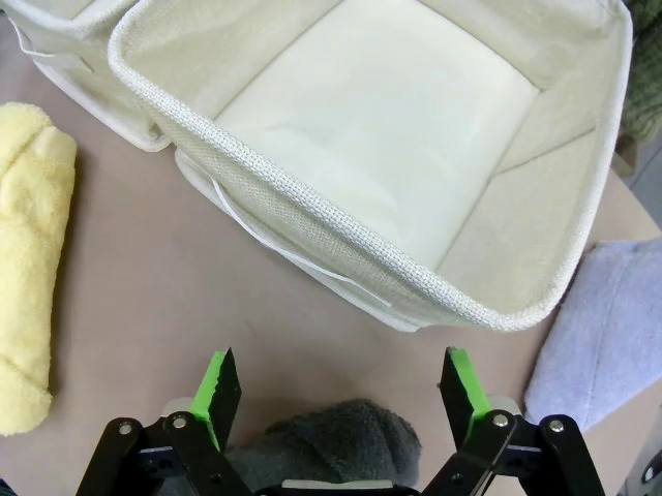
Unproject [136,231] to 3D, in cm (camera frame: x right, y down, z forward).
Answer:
(-13.9, -1.8, 24.3)

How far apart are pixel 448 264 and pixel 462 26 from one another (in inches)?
9.43

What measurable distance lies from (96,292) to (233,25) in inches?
8.01

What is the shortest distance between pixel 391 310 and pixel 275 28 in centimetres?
21.5

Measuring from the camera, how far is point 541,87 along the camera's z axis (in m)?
0.300

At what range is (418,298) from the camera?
0.139m

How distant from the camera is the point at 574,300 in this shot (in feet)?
0.837

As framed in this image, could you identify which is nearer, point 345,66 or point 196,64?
point 196,64

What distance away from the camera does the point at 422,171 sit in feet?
0.894

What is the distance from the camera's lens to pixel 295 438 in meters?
0.183

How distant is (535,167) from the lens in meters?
0.214

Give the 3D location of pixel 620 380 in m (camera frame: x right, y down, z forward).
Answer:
(0.201, 0.086, 0.195)

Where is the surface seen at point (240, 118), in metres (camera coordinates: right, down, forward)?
(-0.067, -0.103, 0.260)

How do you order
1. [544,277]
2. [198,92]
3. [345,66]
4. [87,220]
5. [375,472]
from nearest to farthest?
[544,277] < [375,472] < [198,92] < [87,220] < [345,66]

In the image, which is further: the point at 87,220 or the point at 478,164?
the point at 478,164

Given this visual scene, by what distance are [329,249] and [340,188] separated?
0.115m

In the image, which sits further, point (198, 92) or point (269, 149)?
point (269, 149)

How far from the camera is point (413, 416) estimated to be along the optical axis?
0.248 meters

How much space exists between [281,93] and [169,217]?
4.95 inches

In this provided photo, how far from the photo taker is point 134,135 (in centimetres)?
24.3

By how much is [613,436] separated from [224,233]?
0.410 meters

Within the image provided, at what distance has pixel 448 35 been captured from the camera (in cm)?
30.2

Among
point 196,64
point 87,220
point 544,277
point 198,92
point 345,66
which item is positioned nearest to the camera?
point 544,277
